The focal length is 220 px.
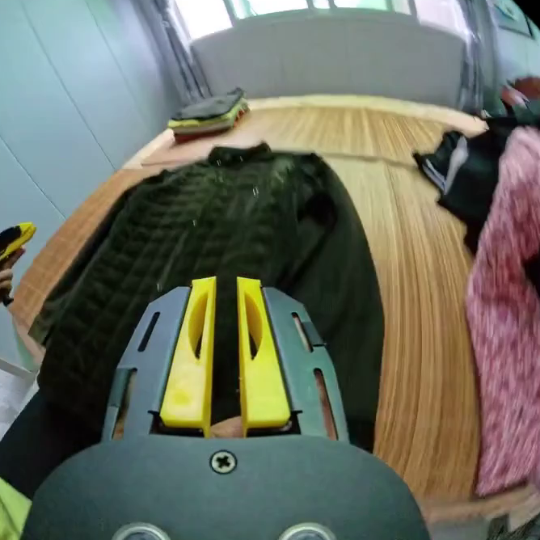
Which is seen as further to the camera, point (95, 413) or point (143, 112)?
point (143, 112)

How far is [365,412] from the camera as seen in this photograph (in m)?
0.200

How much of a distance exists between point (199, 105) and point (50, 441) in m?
1.228

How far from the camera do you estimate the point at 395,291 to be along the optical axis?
30.0 centimetres

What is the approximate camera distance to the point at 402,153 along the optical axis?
1.814 feet

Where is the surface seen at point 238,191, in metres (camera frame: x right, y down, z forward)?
(-0.062, -0.168, 0.465)

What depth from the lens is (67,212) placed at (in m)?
0.904

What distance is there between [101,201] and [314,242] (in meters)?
0.689

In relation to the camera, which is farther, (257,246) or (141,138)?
(141,138)

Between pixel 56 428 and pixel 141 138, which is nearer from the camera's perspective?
pixel 56 428

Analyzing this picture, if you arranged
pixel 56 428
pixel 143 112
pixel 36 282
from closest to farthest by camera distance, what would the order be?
pixel 56 428 < pixel 36 282 < pixel 143 112

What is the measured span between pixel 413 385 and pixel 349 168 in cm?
47.1

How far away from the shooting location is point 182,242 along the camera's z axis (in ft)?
1.245

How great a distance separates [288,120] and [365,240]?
685 millimetres

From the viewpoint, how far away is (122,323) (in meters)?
0.287

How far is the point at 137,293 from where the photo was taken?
0.322 m

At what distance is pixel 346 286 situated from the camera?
299 mm

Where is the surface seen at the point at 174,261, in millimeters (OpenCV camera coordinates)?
(-156, -16, 349)

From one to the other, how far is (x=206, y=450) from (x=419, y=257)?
0.397 m

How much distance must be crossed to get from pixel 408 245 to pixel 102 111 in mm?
1680

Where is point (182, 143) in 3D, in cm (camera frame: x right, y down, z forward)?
(-33.0, -51.7, 78.8)

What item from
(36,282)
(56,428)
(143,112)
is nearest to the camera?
(56,428)

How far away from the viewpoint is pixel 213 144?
71.4 cm
